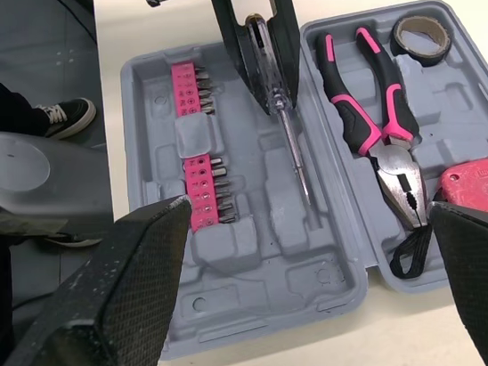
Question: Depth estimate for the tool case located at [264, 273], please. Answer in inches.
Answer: The tool case located at [264, 273] sits about 7.7 in away.

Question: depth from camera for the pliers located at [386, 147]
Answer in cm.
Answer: Depth: 21.5 cm.

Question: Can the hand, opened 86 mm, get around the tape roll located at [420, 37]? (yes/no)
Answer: Yes

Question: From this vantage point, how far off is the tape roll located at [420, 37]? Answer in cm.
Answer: Looks like 25.6 cm.

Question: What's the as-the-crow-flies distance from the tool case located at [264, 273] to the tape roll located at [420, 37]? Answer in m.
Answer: I'd say 0.205 m.

